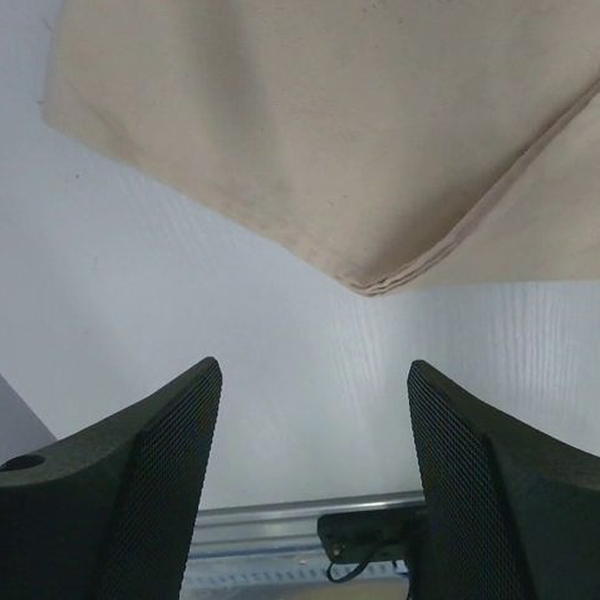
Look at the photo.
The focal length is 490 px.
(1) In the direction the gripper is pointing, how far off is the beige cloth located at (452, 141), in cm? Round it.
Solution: 10 cm
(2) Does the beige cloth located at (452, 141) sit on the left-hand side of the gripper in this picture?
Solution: No
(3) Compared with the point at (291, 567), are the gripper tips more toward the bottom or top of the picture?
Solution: Top
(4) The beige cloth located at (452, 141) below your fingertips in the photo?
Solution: No
